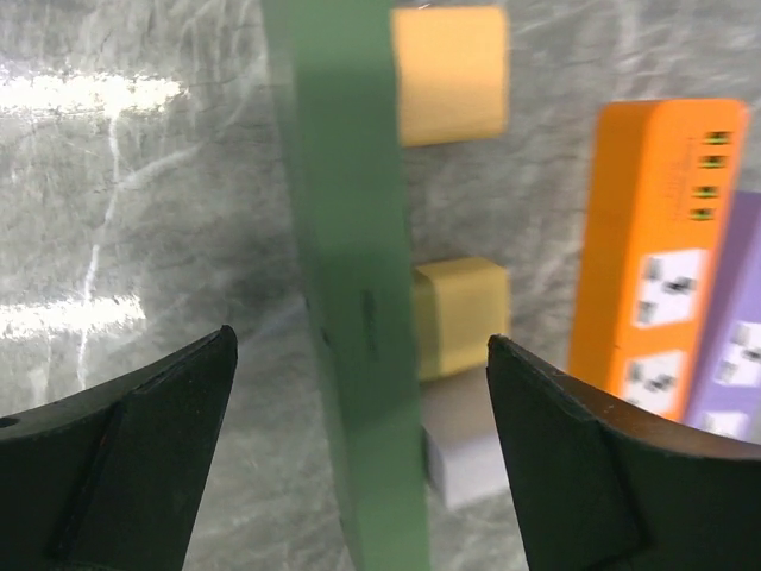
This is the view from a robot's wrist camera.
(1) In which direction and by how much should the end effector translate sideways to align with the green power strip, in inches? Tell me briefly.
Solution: 0.3 in to the left, approximately.
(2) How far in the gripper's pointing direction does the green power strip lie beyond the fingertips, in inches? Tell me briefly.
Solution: Roughly 1.6 in.
